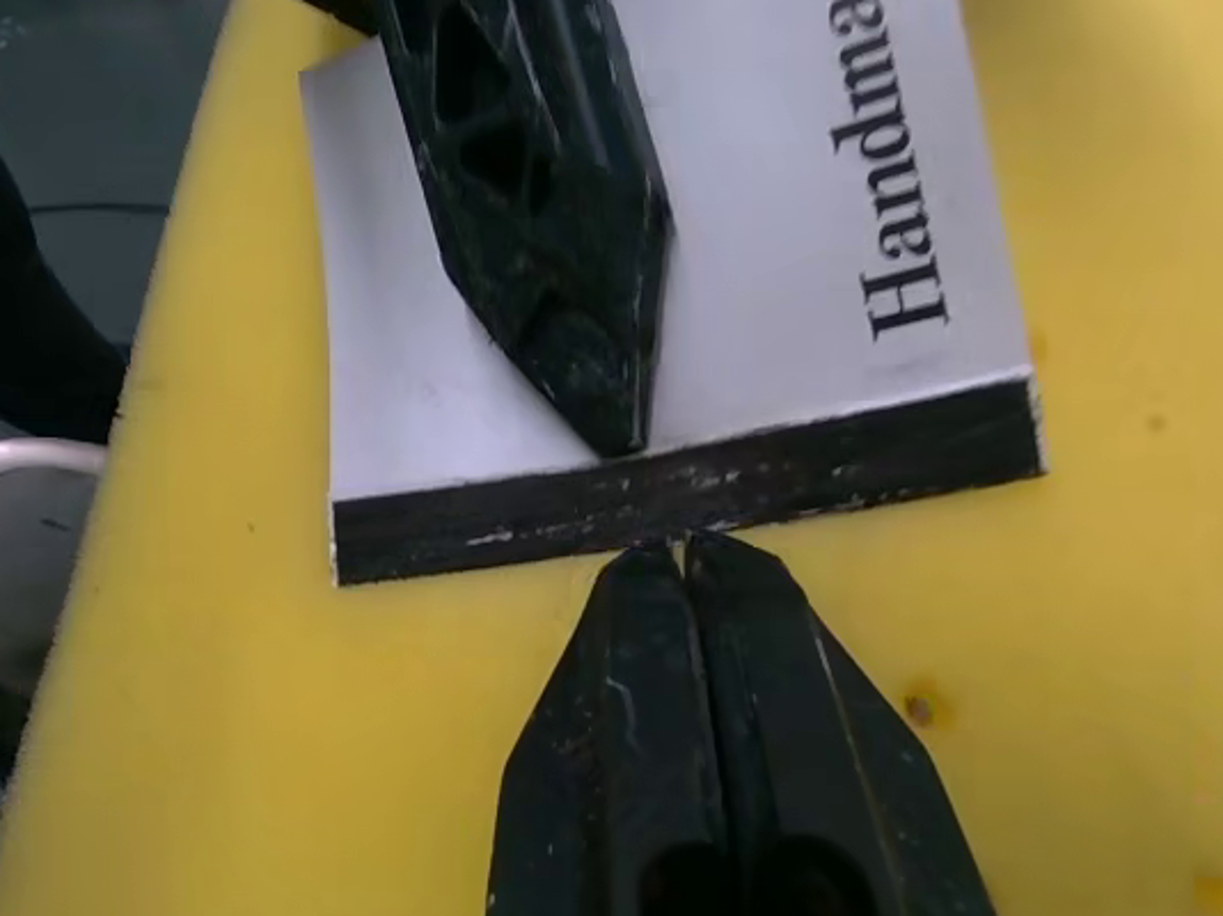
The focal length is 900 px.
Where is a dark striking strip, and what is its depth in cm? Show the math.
Pixel: (976, 438)
Endpoints: (336, 552), (1035, 426)
Size in the image = sqrt((1035 - 336)^2 + (552 - 426)^2) = 710 px
Physical size ≈ 8.0 cm
Distance = focal length * physical size / size in the image = 900 * 8.0 / 710 = 10.1 cm
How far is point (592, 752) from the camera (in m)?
0.066
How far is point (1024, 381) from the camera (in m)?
0.093
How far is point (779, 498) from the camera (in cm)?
9.7
